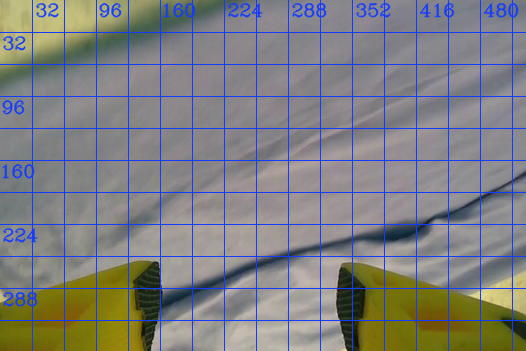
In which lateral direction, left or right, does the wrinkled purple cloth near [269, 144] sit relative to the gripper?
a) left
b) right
b
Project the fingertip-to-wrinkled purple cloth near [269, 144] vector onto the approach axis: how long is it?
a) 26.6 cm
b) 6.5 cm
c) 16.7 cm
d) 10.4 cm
d
